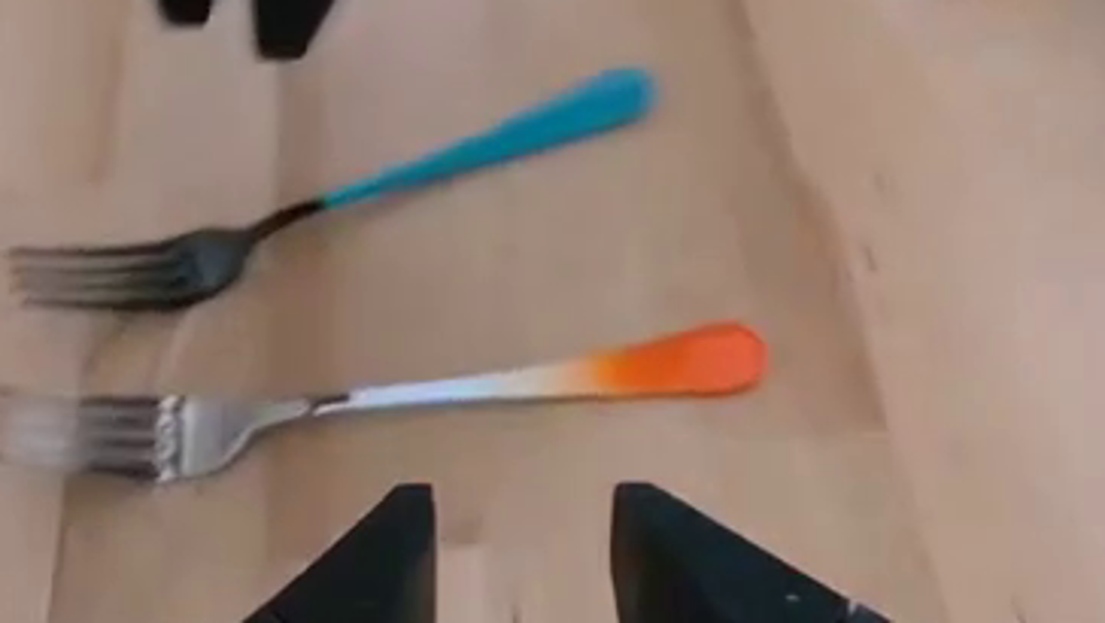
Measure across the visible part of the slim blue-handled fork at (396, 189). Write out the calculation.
Actual size ≈ 17.0 cm
Opposite edges: (25, 300), (645, 115)
Apparent size = √((645 − 25)² + (300 − 115)²) = 647 px
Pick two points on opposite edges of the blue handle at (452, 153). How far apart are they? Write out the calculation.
Actual size ≈ 9.6 cm
Opposite edges: (326, 195), (654, 86)
Apparent size = √((654 − 326)² + (195 − 86)²) = 346 px
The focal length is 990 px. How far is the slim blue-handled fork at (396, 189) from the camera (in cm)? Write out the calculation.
Distance = focal length × actual size ÷ apparent size = 990 × 17.0 ÷ 647 = 26.0 cm
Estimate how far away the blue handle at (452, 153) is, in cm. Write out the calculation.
Distance = focal length × actual size ÷ apparent size = 990 × 9.6 ÷ 346 = 27.5 cm
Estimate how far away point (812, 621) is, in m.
0.072
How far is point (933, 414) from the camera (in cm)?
21.9
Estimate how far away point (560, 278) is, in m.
0.243
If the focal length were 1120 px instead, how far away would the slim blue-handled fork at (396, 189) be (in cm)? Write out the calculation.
Distance = focal length × actual size ÷ apparent size = 1120 × 17.0 ÷ 647 = 29.4 cm
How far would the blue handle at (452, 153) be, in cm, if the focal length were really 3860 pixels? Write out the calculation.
Distance = focal length × actual size ÷ apparent size = 3860 × 9.6 ÷ 346 = 107.1 cm
